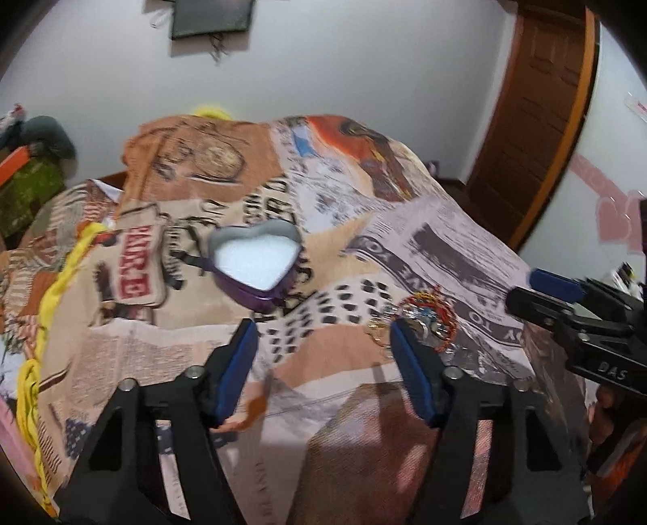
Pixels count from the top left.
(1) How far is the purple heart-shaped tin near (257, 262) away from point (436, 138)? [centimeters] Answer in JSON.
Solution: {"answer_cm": 192.0}
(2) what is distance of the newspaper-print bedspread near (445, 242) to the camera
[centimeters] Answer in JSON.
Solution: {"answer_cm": 31.0}
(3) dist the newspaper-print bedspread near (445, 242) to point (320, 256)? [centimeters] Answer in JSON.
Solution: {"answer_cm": 17.4}
